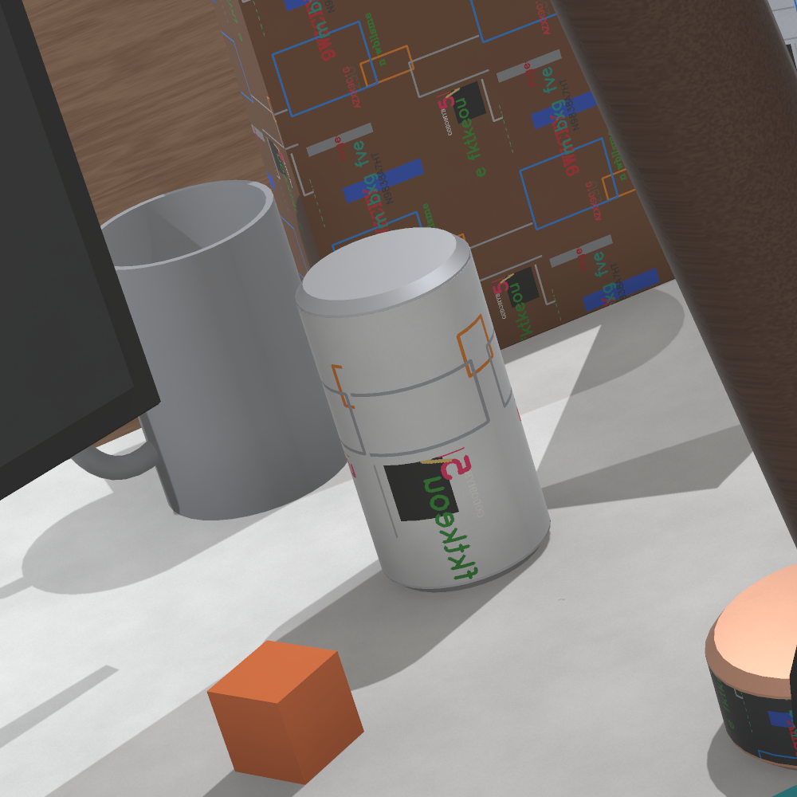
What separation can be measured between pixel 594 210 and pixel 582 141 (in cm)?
3.1

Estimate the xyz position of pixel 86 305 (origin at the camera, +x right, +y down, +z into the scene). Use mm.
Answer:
(-113, -34, 1176)

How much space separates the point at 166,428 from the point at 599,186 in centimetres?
21.8

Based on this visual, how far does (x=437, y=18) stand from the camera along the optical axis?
52.10 inches

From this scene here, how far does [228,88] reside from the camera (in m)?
3.246

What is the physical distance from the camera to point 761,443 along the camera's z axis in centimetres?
79.4

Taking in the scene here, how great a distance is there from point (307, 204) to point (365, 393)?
188 millimetres

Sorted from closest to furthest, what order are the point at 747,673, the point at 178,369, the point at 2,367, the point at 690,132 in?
the point at 690,132 → the point at 747,673 → the point at 2,367 → the point at 178,369

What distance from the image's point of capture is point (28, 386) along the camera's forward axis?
116.6 cm

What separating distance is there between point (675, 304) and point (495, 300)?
3.00 inches

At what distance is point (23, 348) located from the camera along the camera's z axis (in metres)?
1.162

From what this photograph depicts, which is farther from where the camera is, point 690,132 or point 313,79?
point 313,79

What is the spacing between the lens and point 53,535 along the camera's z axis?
1.339 meters

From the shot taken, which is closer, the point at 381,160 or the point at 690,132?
the point at 690,132

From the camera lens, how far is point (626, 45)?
728mm

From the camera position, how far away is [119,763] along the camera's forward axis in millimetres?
1151

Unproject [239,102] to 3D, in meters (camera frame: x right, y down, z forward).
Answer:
(-0.160, -0.297, 3.255)
